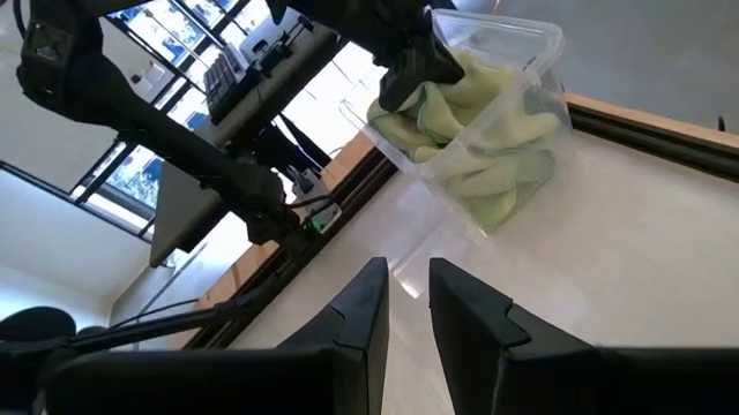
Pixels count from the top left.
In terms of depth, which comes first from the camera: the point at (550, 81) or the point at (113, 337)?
point at (550, 81)
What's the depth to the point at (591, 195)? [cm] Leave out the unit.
39.5
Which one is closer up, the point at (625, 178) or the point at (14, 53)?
point at (625, 178)
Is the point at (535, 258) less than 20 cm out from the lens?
no
